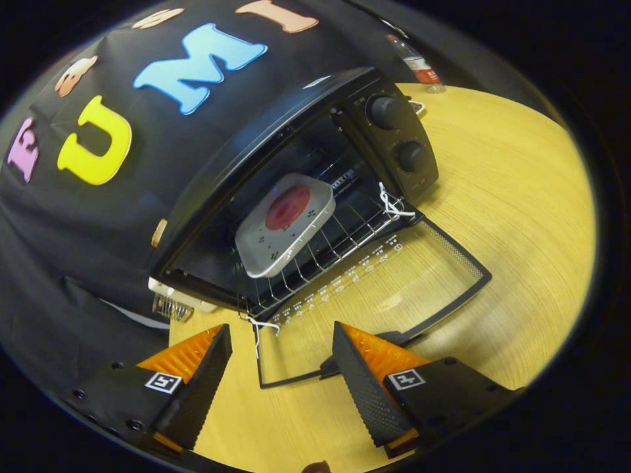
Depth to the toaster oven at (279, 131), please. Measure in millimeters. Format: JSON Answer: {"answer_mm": 148}
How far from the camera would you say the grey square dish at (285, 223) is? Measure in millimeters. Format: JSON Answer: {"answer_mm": 266}
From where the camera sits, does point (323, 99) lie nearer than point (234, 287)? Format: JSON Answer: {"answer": true}
